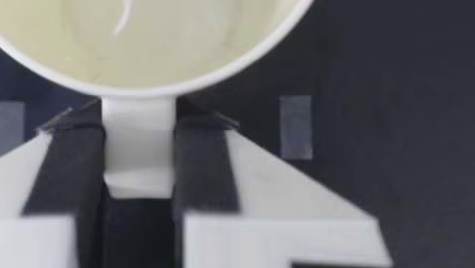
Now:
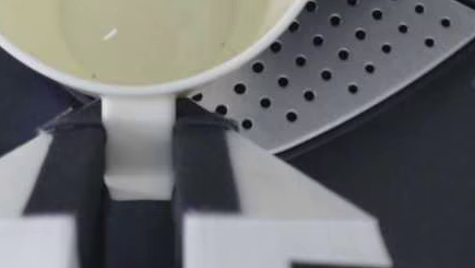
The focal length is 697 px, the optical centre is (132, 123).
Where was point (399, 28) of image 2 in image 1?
out of view
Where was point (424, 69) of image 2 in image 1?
out of view
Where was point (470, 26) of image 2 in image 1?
out of view
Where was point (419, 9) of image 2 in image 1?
out of view
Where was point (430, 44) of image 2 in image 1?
out of view
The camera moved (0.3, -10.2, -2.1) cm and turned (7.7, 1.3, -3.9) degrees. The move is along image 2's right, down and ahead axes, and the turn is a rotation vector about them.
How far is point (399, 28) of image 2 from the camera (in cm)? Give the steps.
Same point in image 1: out of view, so can't triangulate
Estimated depth ≈ 22.7 cm
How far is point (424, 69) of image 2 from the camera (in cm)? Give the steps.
Same point in image 1: out of view, so can't triangulate
Estimated depth ≈ 22.1 cm
